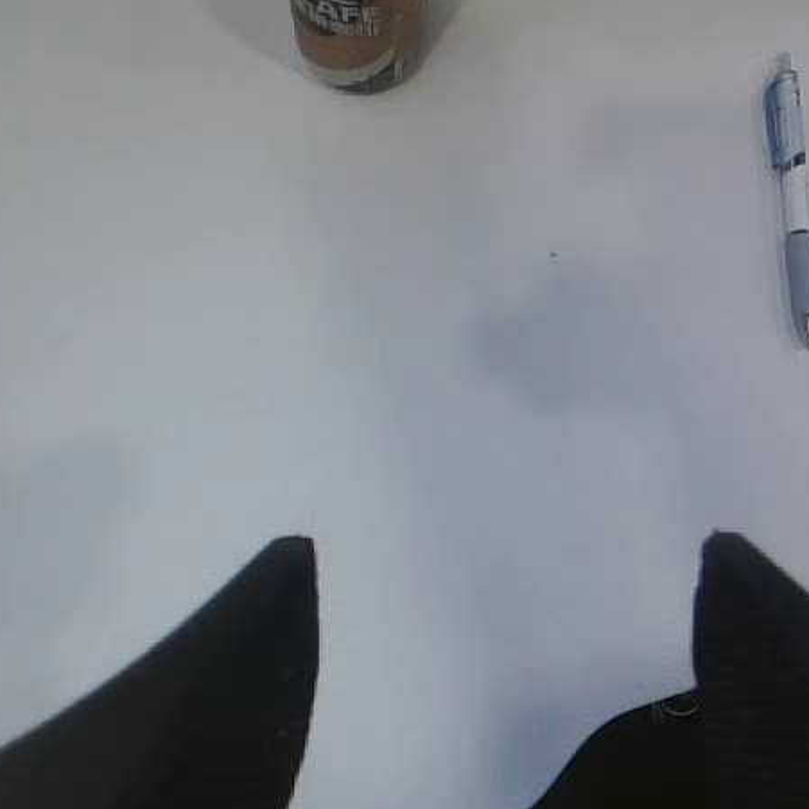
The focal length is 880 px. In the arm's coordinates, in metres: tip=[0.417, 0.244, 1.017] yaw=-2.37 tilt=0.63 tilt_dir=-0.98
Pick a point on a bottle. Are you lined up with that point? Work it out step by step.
Bottle: at (359, 13)
Going straight down, the gripper lands at: (416, 591)
Gap right in the picture ≈ -0.031 m
Gap up in the picture ≈ 0.220 m
Picture right, in the arm's axes = (cos(yaw), sin(yaw)) = (cos(-2.37), sin(-2.37)) = (-0.717, -0.697)
Picture up, in the arm's axes = (-sin(yaw), cos(yaw)) = (0.697, -0.717)
Move = gap right · picture right + gap up · picture up = -0.031 · (-0.717, -0.697) + 0.220 · (0.697, -0.717) = (0.176, -0.136) m
Target = tip + move = (0.417, 0.244) + (0.176, -0.136) = (0.593, 0.108) m
Length of the move = √(0.176² + (-0.136)²) = 0.222 m
Lined up (within 0.02 m)? 0.222 ≥ 0.02, so no
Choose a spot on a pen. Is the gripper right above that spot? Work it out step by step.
Pen: at (782, 97)
Going straight down, the gripper lands at: (416, 591)
Gap right in the picture ≈ 0.167 m
Gap up in the picture ≈ 0.229 m
Picture right, in the arm's axes = (cos(yaw), sin(yaw)) = (cos(-2.37), sin(-2.37)) = (-0.717, -0.697)
Picture up, in the arm's axes = (-sin(yaw), cos(yaw)) = (0.697, -0.717)
Move = gap right · picture right + gap up · picture up = 0.167 · (-0.717, -0.697) + 0.229 · (0.697, -0.717) = (0.040, -0.281) m
Target = tip + move = (0.417, 0.244) + (0.040, -0.281) = (0.457, -0.037) m
Length of the move = √(0.040² + (-0.281)²) = 0.284 m
Lined up (within 0.02 m)? 0.284 ≥ 0.02, so no
